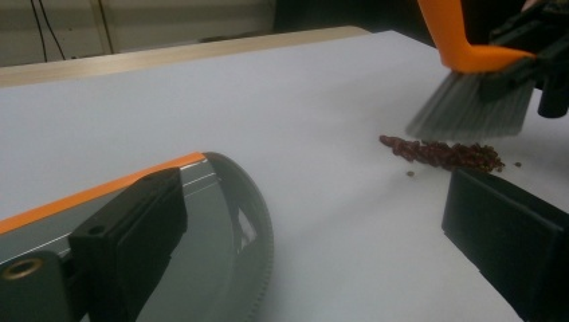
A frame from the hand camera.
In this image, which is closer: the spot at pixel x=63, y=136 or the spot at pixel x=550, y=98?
Between the spot at pixel x=550, y=98 and the spot at pixel x=63, y=136, the nearer to the camera turns out to be the spot at pixel x=63, y=136.
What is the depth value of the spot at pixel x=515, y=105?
As far as I can tell, the spot at pixel x=515, y=105 is 243 millimeters from the camera.
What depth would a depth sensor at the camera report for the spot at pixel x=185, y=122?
As far as I can tell, the spot at pixel x=185, y=122 is 280 millimeters from the camera.
